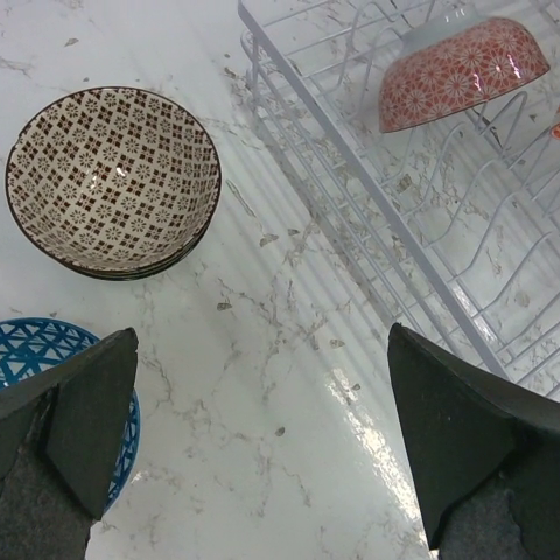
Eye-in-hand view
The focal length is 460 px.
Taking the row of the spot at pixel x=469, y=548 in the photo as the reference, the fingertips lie above it.
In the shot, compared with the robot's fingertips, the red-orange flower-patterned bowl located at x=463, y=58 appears higher.
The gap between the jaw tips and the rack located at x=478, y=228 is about 303 mm.
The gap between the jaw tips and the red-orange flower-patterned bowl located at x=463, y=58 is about 234 mm.
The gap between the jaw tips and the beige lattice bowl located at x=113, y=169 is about 207 mm.
